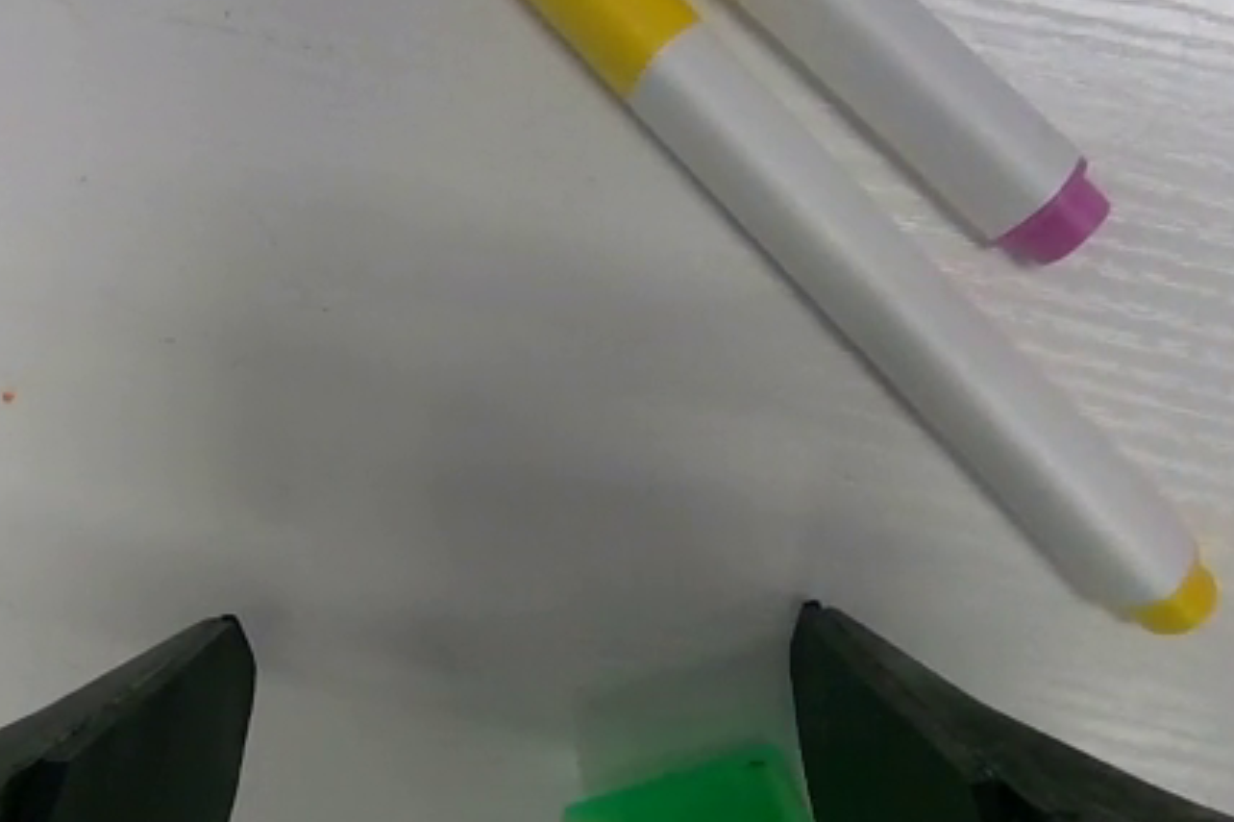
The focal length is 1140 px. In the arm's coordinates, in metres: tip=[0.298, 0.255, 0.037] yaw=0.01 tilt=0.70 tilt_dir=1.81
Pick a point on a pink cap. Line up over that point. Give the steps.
Pink cap: pixel (1076, 211)
Going straight down, the gripper lands at: (536, 617)
Error right in the image ≈ 0.065 m
Error up in the image ≈ 0.052 m
Image right, in the arm's axes = (cos(yaw), sin(yaw)) = (cos(0.01), sin(0.01)) = (1.000, 0.010)
Image up, in the arm's axes = (-sin(yaw), cos(yaw)) = (-0.010, 1.000)
Move = error right × image right + error up × image up = 0.065 × (1.000, 0.010) + 0.052 × (-0.010, 1.000) = (0.064, 0.053) m
New position = tip + move = (0.298, 0.255) + (0.064, 0.053) = (0.362, 0.308) m
Length of the move = √(0.064² + 0.053²) = 0.083 m
Lined up before moving (within 0.02 m)? 0.083 ≥ 0.02, so no
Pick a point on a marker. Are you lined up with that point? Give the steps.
Marker: pixel (1045, 462)
Going straight down, the gripper lands at: (536, 617)
Error right in the image ≈ 0.063 m
Error up in the image ≈ 0.024 m
Image right, in the arm's axes = (cos(yaw), sin(yaw)) = (cos(0.01), sin(0.01)) = (1.000, 0.010)
Image up, in the arm's axes = (-sin(yaw), cos(yaw)) = (-0.010, 1.000)
Move = error right × image right + error up × image up = 0.063 × (1.000, 0.010) + 0.024 × (-0.010, 1.000) = (0.063, 0.025) m
New position = tip + move = (0.298, 0.255) + (0.063, 0.025) = (0.361, 0.280) m
Length of the move = √(0.063² + 0.025²) = 0.068 m
Lined up (within 0.02 m)? 0.068 ≥ 0.02, so no
